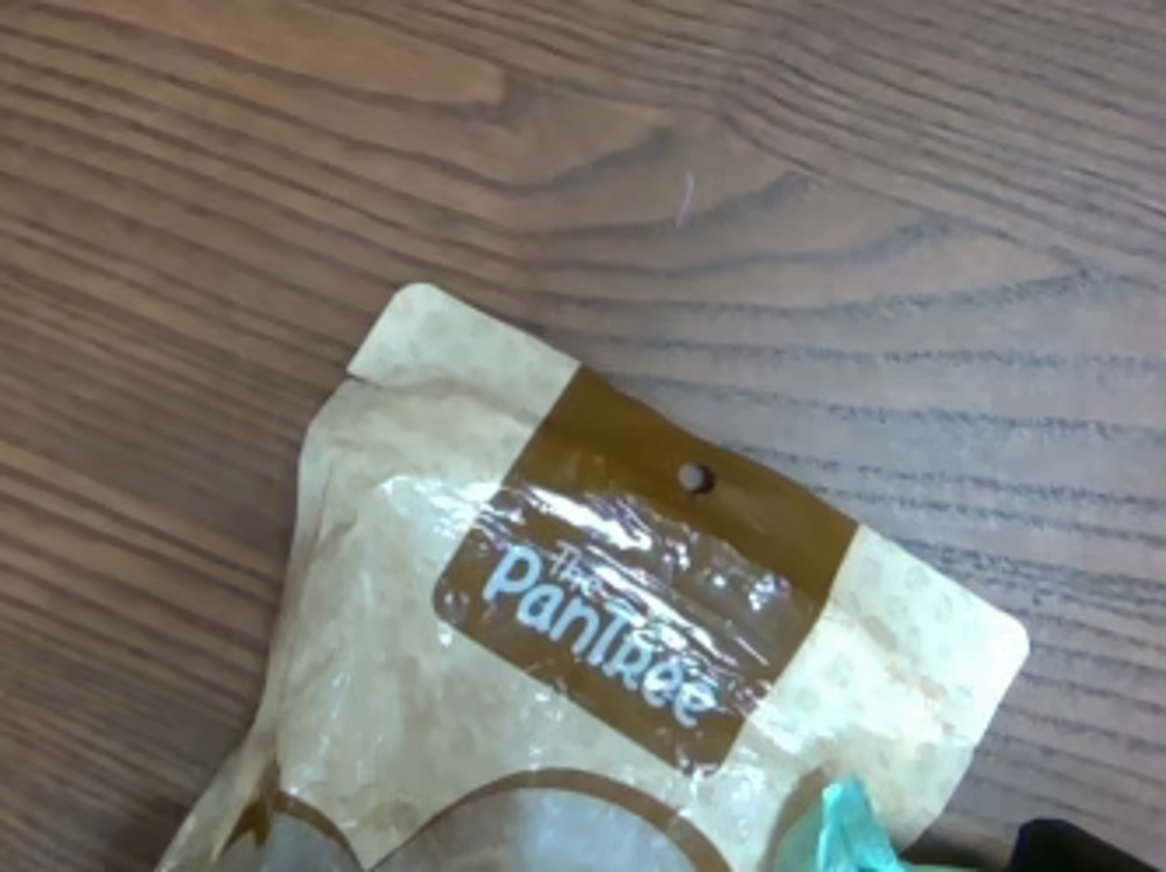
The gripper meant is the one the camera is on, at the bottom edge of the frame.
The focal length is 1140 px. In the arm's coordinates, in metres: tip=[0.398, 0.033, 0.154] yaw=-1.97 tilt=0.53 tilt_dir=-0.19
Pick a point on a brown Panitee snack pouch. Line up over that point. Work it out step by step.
Brown Panitee snack pouch: pixel (607, 642)
Going straight down, the gripper lands at: (518, 674)
Offset right in the image ≈ 0.018 m
Offset up in the image ≈ 0.006 m
Image right, in the arm's axes = (cos(yaw), sin(yaw)) = (cos(-1.97), sin(-1.97)) = (-0.389, -0.921)
Image up, in the arm's axes = (-sin(yaw), cos(yaw)) = (0.921, -0.389)
Move = offset right * image right + offset up * image up = 0.018 * (-0.389, -0.921) + 0.006 * (0.921, -0.389) = (-0.001, -0.019) m
New position = tip + move = (0.398, 0.033) + (-0.001, -0.019) = (0.397, 0.014) m
Distance to move = sqrt((-0.001)^2 + (-0.019)^2) = 0.019 m
Lined up before the move (within 0.02 m)? 0.019 < 0.02, so yes
